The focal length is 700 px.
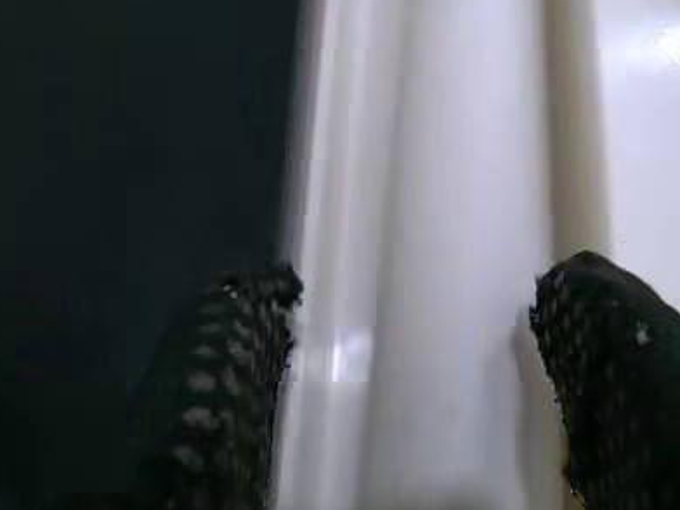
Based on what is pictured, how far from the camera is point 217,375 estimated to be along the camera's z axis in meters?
0.070

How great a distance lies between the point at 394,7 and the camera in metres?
0.146

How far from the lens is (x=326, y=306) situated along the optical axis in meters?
0.114

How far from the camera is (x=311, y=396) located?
106mm

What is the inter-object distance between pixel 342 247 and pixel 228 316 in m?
0.044

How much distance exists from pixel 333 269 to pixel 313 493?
0.036m

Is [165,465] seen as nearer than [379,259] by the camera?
Yes

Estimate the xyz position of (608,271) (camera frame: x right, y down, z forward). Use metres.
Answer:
(0.033, 0.002, 0.087)

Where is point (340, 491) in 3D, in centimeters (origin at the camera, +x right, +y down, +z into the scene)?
(0.0, 3.4, 10.0)

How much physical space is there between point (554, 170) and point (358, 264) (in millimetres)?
43

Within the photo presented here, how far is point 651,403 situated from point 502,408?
39 millimetres

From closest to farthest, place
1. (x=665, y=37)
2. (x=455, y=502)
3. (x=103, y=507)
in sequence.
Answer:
1. (x=103, y=507)
2. (x=455, y=502)
3. (x=665, y=37)

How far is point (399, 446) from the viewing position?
104mm

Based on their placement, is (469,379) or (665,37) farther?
(665,37)

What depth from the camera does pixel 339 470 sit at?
0.333 ft

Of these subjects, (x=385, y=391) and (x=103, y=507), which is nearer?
(x=103, y=507)

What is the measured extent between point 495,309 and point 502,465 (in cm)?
2.5

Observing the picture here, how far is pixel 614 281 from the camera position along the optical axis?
84 millimetres

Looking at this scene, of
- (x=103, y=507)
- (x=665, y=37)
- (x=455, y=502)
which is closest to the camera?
(x=103, y=507)

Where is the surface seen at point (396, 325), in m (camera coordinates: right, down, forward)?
(0.009, 0.011, 0.114)

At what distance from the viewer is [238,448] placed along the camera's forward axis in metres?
0.069

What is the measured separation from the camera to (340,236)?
0.400 ft

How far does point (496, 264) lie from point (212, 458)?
0.069 metres
